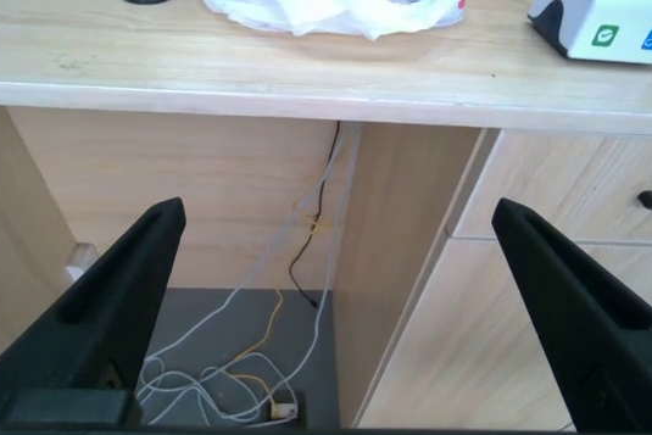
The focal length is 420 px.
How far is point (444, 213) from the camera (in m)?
0.41
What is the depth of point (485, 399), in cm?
73.2
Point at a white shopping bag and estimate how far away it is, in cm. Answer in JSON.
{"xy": [360, 20], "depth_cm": 34.8}
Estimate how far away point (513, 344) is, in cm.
57.8
